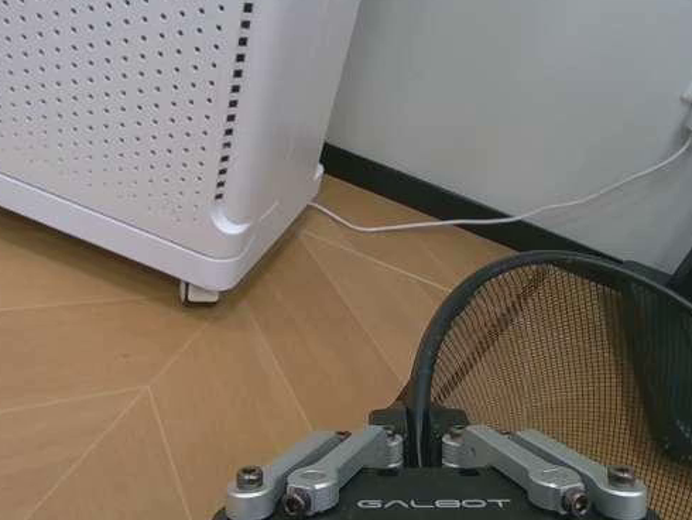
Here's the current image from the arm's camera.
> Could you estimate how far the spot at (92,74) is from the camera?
55.0 cm
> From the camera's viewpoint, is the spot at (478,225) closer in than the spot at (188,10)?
no
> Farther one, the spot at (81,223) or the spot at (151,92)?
the spot at (81,223)
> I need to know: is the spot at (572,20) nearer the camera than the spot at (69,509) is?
no
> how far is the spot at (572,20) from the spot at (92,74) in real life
70.7 cm
